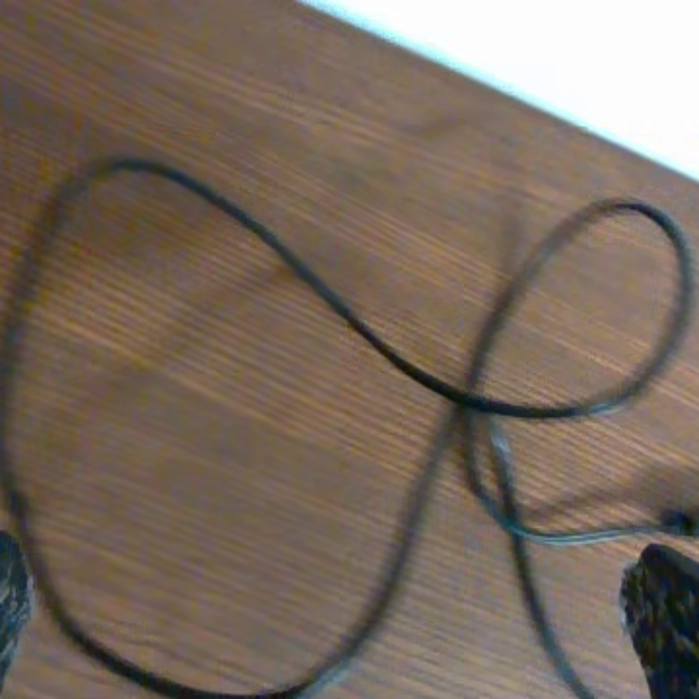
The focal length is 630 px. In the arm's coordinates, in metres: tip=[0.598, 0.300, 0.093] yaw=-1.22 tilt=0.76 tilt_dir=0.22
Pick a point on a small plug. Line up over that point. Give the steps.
Small plug: at (686, 523)
Going straight down, the gripper lands at: (297, 559)
Gap right in the image ~ 0.131 m
Gap up in the image ~ 0.012 m
Image right, in the arm's axes = (cos(yaw), sin(yaw)) = (cos(-1.22), sin(-1.22)) = (0.344, -0.939)
Image up, in the arm's axes = (-sin(yaw), cos(yaw)) = (0.939, 0.344)
Move = gap right * image right + gap up * image up = 0.131 * (0.344, -0.939) + 0.012 * (0.939, 0.344) = (0.056, -0.119) m
Target = tip + move = (0.598, 0.300) + (0.056, -0.119) = (0.654, 0.181) m
Distance to move = sqrt(0.056**2 + (-0.119)**2) = 0.132 m
Lined up before the move (within 0.02 m)? 0.132 >= 0.02, so no
